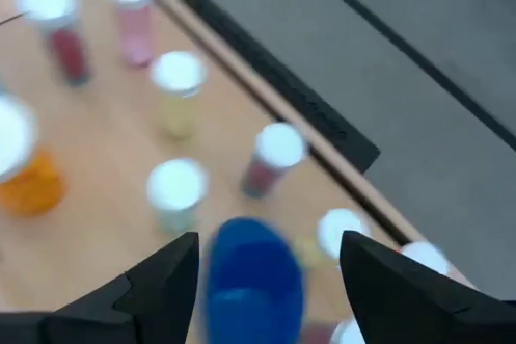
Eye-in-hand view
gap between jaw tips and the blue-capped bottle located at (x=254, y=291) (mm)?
28 mm
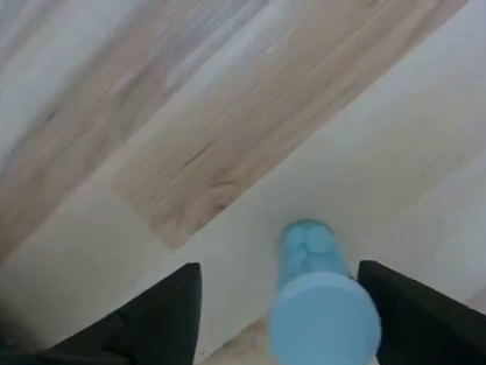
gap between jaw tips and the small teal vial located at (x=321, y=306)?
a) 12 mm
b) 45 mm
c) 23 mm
c
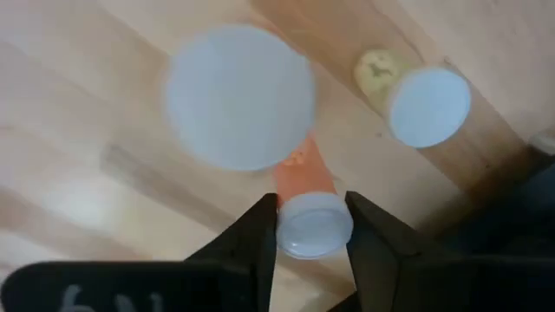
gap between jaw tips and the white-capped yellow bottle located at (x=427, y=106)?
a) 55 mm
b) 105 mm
a
